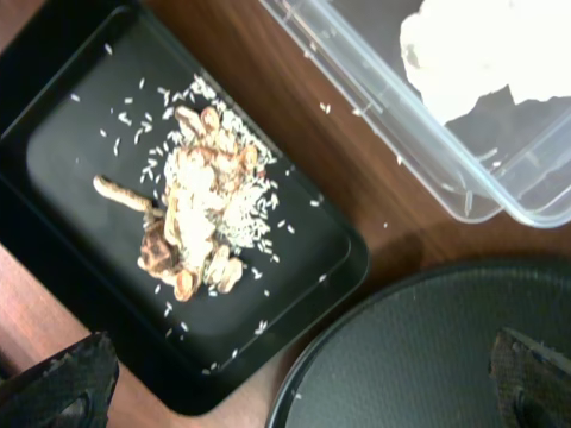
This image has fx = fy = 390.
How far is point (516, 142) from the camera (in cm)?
27.4
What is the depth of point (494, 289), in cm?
29.1
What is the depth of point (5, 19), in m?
0.28
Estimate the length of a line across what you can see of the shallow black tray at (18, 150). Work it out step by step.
Actual size ≈ 27.3 cm
Edge pixels: (2, 55), (289, 341)
Apparent size = √((289 − 2)² + (341 − 55)²) = 405 px
